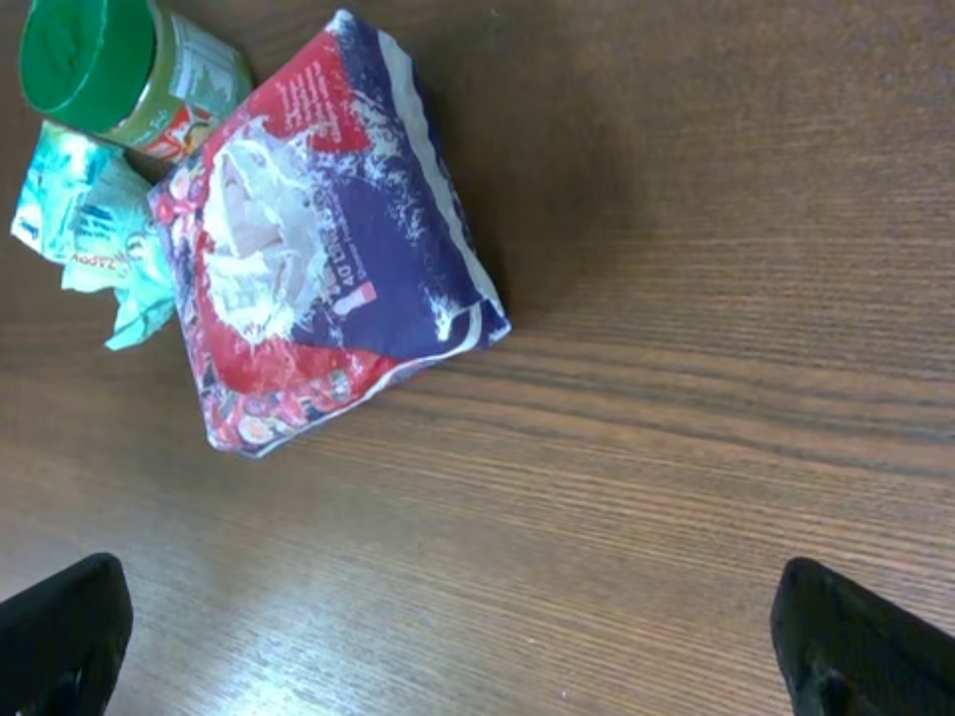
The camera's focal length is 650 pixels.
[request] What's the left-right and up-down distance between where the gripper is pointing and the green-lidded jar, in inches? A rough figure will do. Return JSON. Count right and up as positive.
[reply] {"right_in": -5, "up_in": 3}
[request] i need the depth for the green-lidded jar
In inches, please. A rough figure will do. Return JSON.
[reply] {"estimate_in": 11}
